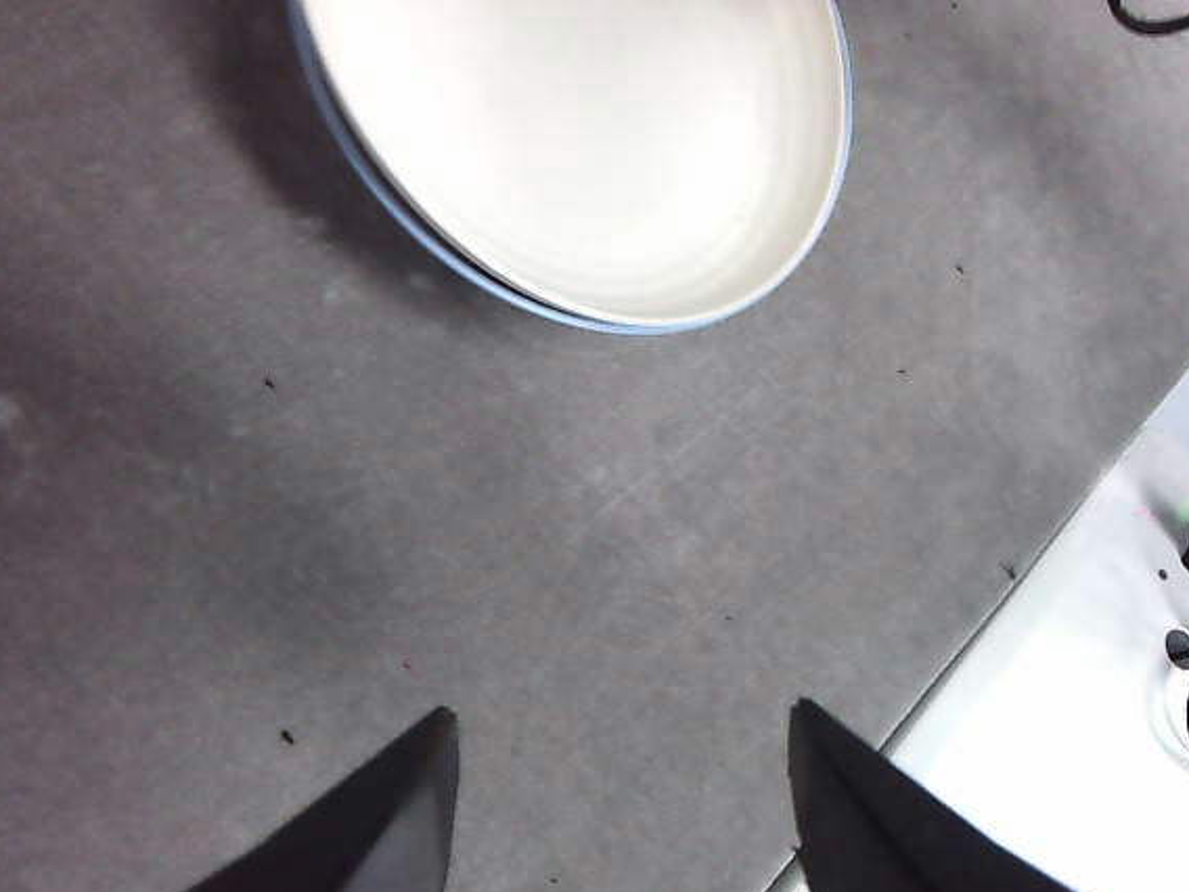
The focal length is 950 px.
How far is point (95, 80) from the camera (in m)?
0.344
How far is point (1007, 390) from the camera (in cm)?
48.1
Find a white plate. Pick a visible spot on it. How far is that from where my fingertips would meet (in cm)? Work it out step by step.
Where the fingertips would meet: at (634, 732), depth ≈ 12.3 cm
White plate: at (570, 149), depth ≈ 37.2 cm
Forward = object depth - fingertip depth = 37.2 - 12.3 = 24.9 cm
Right of the fingertips ≈ -2.3 cm
Down from the fingertips ≈ -16.8 cm
Straight-line distance = sqrt(forward^2 + right^2 + down^2) = sqrt(24.9^2 + (-2.3)^2 + (-16.8)^2) = 30.1 cm
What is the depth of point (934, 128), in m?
0.521
